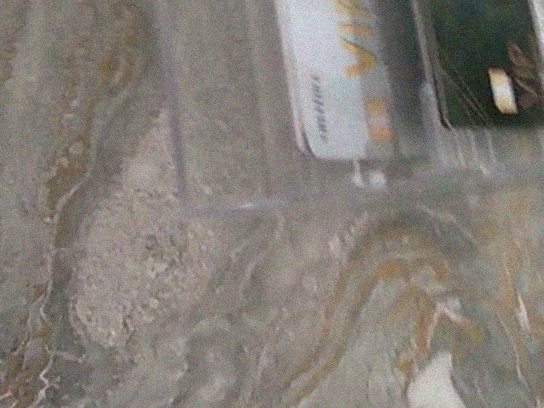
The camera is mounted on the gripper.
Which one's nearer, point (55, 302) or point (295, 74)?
point (295, 74)
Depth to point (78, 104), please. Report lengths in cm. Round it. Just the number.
25
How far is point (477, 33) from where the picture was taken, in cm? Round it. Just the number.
19
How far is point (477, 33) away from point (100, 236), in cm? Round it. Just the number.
15
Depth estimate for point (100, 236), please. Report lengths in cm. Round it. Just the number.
25
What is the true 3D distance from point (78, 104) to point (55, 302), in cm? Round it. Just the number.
7
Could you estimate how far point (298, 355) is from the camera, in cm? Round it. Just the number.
23
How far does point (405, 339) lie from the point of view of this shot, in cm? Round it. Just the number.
22
